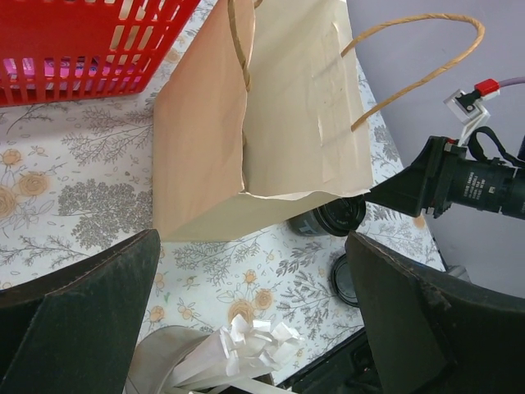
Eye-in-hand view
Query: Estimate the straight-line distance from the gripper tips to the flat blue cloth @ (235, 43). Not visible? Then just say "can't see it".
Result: can't see it
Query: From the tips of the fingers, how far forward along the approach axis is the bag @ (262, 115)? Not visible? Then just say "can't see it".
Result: Approx. 26.4 cm
